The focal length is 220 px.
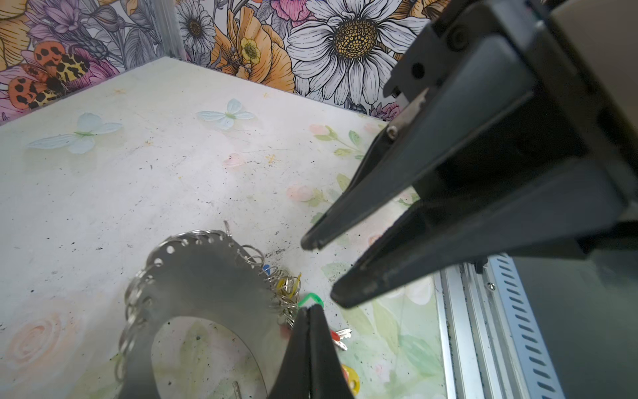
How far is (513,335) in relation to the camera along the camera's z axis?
0.885ft

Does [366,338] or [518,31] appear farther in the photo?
[366,338]

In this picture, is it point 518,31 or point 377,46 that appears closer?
point 518,31

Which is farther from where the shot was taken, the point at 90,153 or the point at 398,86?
the point at 90,153

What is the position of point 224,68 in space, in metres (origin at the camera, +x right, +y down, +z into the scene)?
(-0.264, -0.351, 0.685)

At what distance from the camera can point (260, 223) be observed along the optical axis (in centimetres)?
31.8

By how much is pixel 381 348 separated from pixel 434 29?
0.872 ft

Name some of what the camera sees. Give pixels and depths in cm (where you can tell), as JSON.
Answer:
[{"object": "yellow tag", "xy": [352, 378]}, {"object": "keyring", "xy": [207, 276]}, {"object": "metal rail", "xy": [483, 328], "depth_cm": 27.0}]

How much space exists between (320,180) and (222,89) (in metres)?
0.352

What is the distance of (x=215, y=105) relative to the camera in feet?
1.630

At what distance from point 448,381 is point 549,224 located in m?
0.255

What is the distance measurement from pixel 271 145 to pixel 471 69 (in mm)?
396

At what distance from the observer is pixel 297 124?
1.628 feet

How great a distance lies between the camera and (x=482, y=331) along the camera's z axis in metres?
0.269

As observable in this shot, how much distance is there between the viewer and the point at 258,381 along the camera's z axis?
20.6 cm

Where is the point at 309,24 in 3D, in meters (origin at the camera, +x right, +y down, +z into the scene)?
(-0.003, -0.386, 0.552)

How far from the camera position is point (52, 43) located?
1.398 ft

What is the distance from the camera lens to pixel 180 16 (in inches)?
24.53
